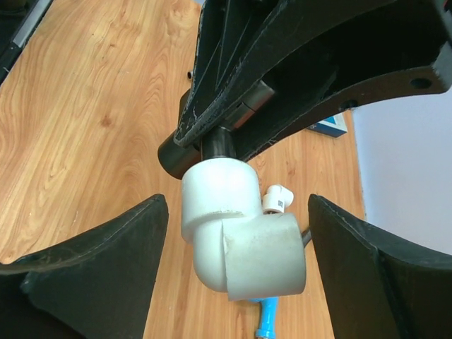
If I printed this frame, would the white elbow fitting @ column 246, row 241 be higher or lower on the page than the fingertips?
lower
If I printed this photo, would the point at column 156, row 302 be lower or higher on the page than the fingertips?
lower
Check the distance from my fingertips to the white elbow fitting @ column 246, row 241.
approximately 4.0cm
